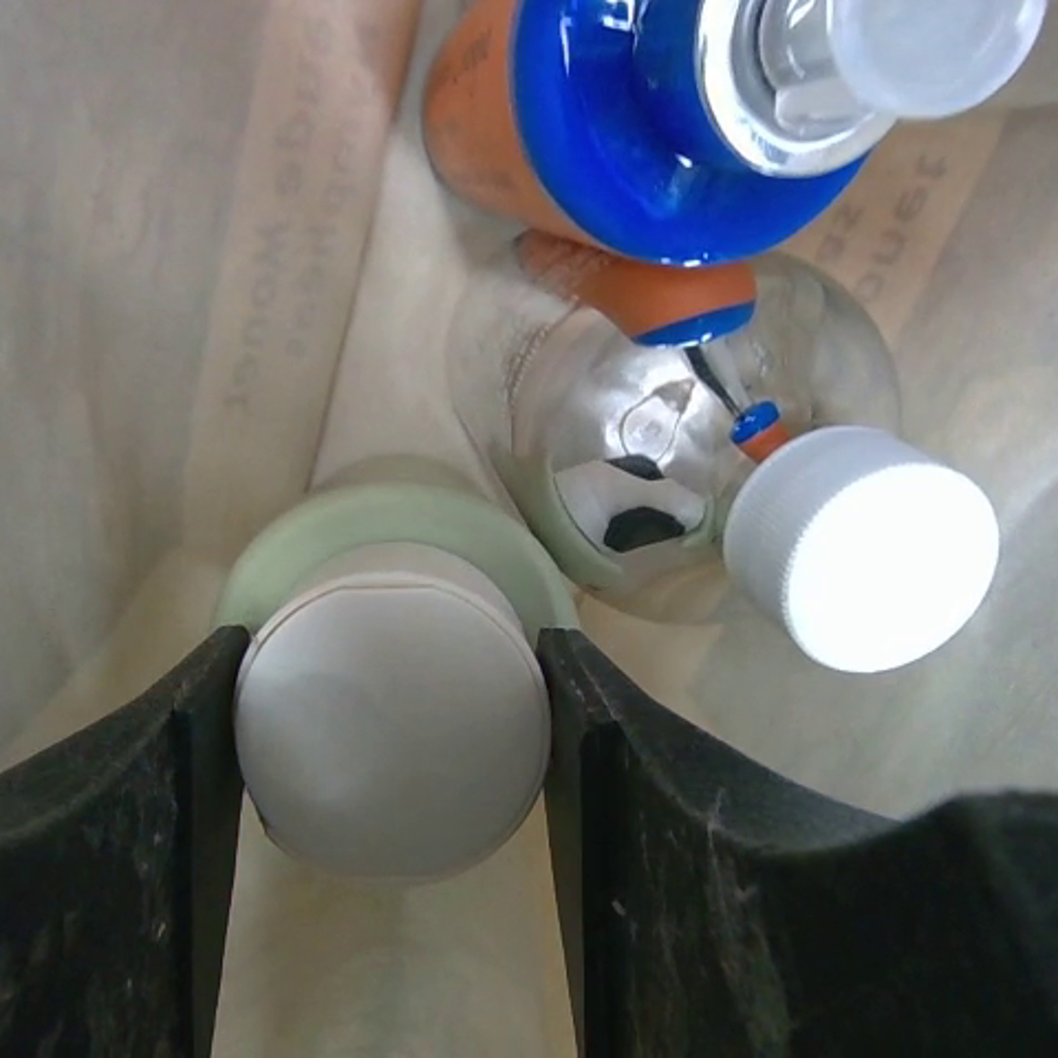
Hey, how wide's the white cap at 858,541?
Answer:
My estimate is 3.3cm.
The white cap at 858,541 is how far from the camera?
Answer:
Its depth is about 10.8cm.
